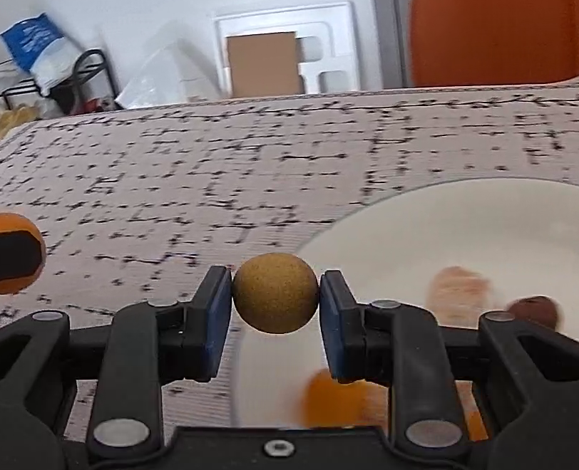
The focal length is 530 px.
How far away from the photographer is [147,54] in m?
1.794

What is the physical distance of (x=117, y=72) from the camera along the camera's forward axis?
6.119 ft

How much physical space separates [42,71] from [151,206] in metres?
1.612

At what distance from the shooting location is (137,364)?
7.7 centimetres

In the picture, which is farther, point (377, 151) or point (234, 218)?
point (377, 151)

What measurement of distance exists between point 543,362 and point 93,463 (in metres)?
0.070

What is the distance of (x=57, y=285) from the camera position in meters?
0.301

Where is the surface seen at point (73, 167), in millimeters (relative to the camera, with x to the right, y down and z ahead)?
(-189, -55, 439)

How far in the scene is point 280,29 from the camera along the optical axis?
1.610 m

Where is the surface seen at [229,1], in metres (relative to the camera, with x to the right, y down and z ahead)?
(-0.198, -0.760, 1.613)

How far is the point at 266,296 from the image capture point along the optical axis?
127 millimetres

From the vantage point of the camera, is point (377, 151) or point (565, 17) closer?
point (377, 151)

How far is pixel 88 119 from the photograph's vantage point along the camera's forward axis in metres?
0.533

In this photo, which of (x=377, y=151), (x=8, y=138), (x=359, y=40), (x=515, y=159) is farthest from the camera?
(x=359, y=40)

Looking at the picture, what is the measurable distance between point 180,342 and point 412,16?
585 mm

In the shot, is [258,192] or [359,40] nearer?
[258,192]

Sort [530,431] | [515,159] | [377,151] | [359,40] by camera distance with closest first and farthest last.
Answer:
[530,431], [515,159], [377,151], [359,40]

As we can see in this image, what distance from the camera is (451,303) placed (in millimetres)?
222

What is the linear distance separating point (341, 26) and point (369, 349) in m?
1.606

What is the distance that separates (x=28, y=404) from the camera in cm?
6.6

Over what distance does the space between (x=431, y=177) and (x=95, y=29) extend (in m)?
1.813

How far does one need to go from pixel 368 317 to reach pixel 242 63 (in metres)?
1.665

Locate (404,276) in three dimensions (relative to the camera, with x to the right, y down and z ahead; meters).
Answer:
(0.054, 0.020, 0.248)
